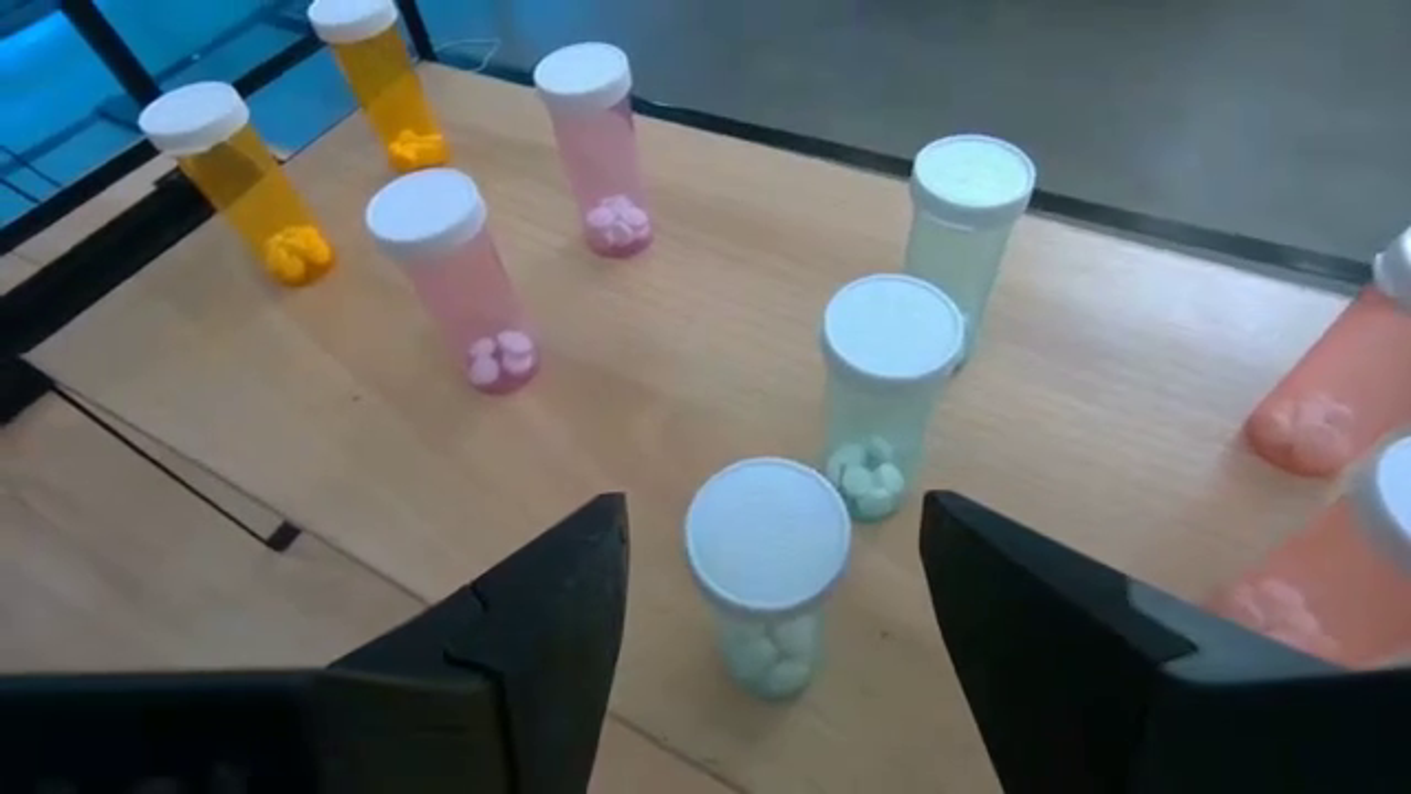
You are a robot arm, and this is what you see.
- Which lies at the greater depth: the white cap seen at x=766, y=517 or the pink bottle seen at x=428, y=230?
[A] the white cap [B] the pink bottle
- [B] the pink bottle
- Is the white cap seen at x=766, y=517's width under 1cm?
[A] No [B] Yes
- [A] No
